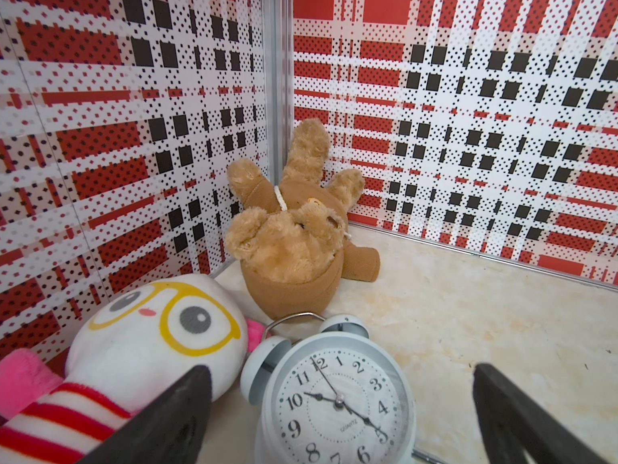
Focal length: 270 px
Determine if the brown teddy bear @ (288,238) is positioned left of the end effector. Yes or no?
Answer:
Yes
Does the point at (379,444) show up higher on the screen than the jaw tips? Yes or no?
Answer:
No
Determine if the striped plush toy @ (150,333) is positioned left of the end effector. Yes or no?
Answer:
Yes
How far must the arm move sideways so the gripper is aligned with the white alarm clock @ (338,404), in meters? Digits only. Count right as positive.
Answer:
-0.001
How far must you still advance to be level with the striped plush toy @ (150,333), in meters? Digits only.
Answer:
0.071
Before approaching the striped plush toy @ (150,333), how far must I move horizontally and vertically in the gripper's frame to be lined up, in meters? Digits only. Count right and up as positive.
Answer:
-0.129, -0.056
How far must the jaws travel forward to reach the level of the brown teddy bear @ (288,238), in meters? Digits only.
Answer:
0.166
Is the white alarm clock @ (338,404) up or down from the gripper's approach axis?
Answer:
down
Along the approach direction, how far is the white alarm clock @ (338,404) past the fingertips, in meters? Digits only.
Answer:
0.051
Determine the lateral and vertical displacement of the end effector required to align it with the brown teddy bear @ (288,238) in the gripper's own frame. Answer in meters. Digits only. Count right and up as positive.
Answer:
-0.050, -0.041
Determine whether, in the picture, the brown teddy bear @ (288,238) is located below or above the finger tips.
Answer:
Above
